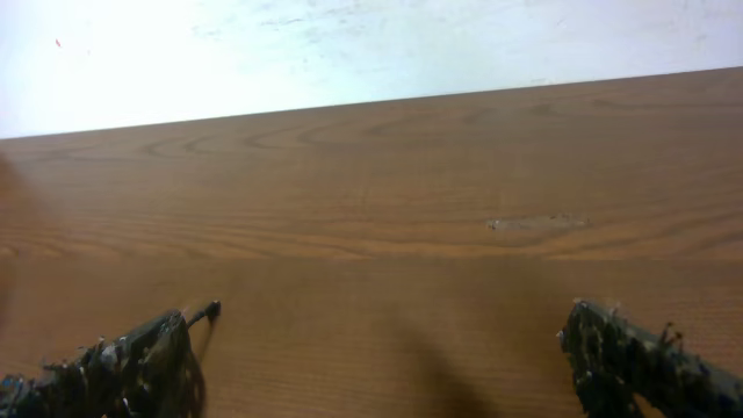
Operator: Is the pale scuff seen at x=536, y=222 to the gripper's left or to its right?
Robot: Right.
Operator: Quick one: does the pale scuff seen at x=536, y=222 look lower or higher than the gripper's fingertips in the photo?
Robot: The pale scuff seen at x=536, y=222 is higher in the photo.
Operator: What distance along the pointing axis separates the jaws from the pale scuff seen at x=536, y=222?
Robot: 22.6cm along the approach axis.
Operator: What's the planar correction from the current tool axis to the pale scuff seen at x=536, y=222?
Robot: Go 14.8cm to the right and 7.9cm down.
